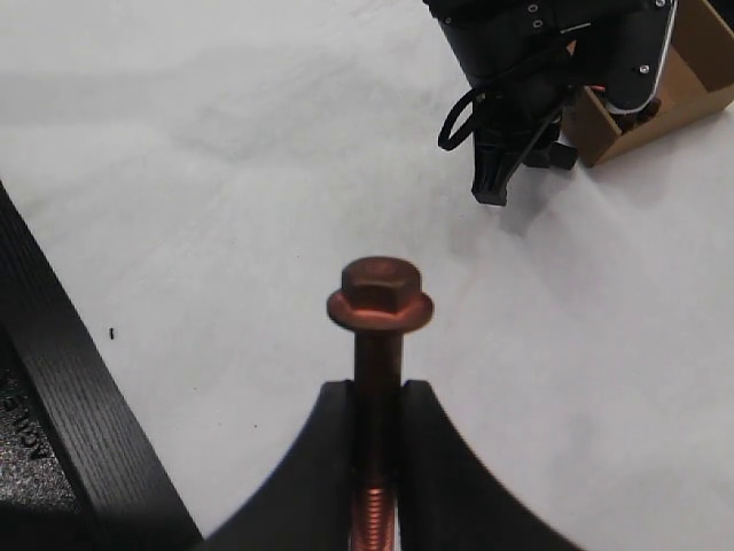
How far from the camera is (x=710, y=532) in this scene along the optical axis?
383 mm

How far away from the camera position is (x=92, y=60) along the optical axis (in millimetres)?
487

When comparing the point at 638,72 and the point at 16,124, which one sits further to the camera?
the point at 16,124

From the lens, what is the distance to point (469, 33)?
0.319m

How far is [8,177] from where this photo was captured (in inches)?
17.48

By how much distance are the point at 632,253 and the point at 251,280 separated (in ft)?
0.986

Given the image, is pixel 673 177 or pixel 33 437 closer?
pixel 33 437

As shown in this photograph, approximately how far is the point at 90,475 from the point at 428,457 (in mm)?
359

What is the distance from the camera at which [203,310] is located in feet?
1.361

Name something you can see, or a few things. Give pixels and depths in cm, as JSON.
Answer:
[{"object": "copper bolt", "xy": [379, 303], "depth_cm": 9.4}]

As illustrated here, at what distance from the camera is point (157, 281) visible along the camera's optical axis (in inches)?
16.57

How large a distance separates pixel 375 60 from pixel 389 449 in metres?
0.452

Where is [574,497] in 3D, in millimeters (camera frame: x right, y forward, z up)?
(137, 386, -166)

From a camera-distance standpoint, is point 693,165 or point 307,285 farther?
point 693,165

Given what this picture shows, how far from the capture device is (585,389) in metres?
0.412

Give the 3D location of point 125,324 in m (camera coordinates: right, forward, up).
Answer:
(-0.176, 0.408, -0.051)

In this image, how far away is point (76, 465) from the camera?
370 millimetres
